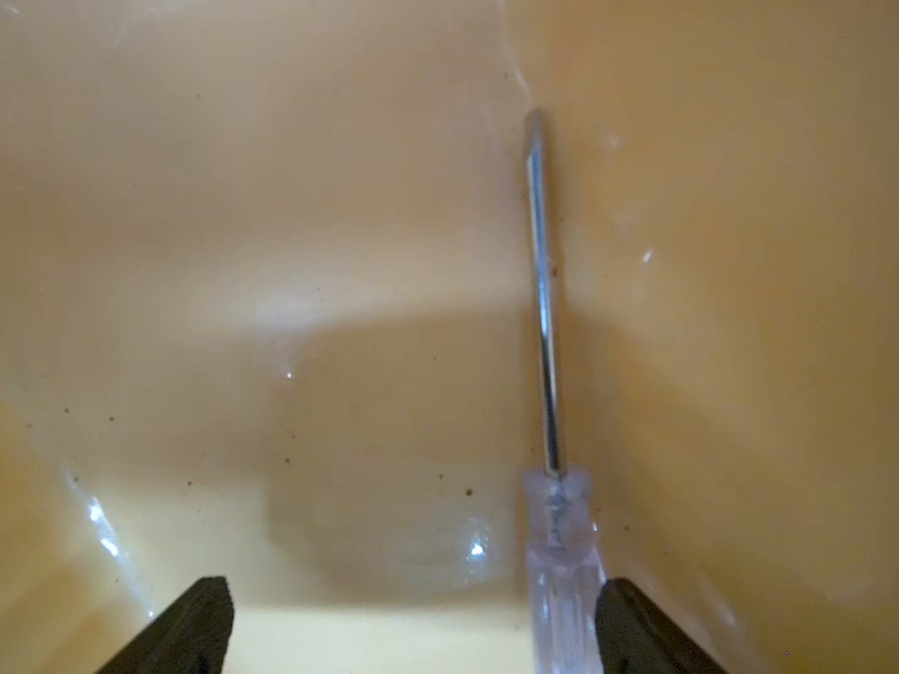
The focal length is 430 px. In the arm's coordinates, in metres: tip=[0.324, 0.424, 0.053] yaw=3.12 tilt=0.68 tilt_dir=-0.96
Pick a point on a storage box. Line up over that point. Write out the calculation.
Storage box: pixel (50, 243)
Spot straight below the gripper: (445, 559)
Gap right in the picture: about -0.072 m
Gap up in the picture: about 0.074 m
Picture right, in the arm's axes = (cos(yaw), sin(yaw)) = (cos(3.12), sin(3.12)) = (-1.000, 0.022)
Picture up, in the arm's axes = (-sin(yaw), cos(yaw)) = (-0.022, -1.000)
Move = gap right * picture right + gap up * picture up = -0.072 * (-1.000, 0.022) + 0.074 * (-0.022, -1.000) = (0.070, -0.076) m
New position = tip + move = (0.324, 0.424) + (0.070, -0.076) = (0.394, 0.348) m
Distance to move = sqrt(0.070^2 + (-0.076)^2) = 0.103 m
Already lined up (within 0.02 m)? 0.103 >= 0.02, so no
